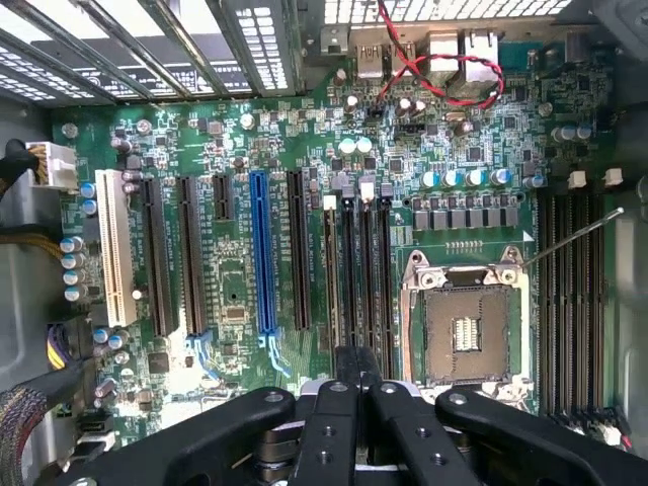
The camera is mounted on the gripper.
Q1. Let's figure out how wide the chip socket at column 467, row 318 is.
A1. Approx. 1.9 in.

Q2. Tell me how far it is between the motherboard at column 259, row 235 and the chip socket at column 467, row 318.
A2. Approx. 5.2 in.

